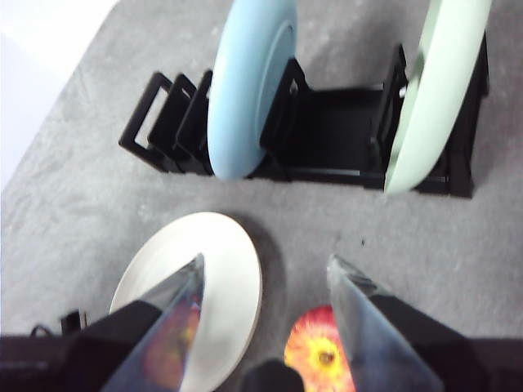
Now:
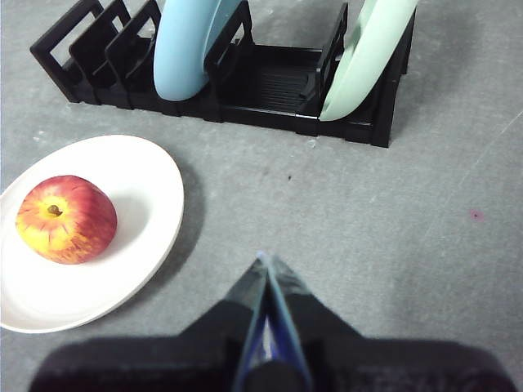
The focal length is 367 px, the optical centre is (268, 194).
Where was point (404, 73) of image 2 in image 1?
[485, 95]
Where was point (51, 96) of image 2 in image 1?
[145, 169]
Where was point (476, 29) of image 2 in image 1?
out of view
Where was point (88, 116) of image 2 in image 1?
[177, 186]
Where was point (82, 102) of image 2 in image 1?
[170, 172]
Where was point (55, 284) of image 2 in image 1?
hidden
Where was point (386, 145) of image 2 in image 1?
[470, 196]
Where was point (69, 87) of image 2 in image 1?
[156, 163]
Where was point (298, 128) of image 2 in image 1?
[366, 184]
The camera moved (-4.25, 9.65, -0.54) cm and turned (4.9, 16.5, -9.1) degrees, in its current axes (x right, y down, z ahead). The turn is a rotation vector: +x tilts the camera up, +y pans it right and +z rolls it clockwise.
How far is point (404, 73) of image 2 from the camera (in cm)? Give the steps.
In image 1: (485, 95)
Lens distortion: small
Without the rotation = (485, 95) rotated by (-4.9, -16.5, 9.1) degrees = (367, 160)
Shift in y = 160 - 73 = 87 px
Pixels from centre = 160 - 194 = -34 px
Depth = (focal length · move down - pixels from centre · move ahead) / shift = (367 · 9.65 - (-34) · (-0.54)) / 87 = (3541.55 - 18.36) / 87 = 3523.19 / 87 = 40.5 cm
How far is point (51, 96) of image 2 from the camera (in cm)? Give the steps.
In image 1: (145, 169)
Lens distortion: small
Without the rotation = (145, 169) rotated by (-4.9, -16.5, 9.1) degrees = (16, 168)
Shift in y = 168 - 96 = 72 px
Pixels from centre = 168 - 194 = -26 px
Depth = (focal length · move down - pixels from centre · move ahead) / shift = (367 · 9.65 - (-26) · (-0.54)) / 72 = (3541.55 - 14.04) / 72 = 3527.51 / 72 = 49.0 cm
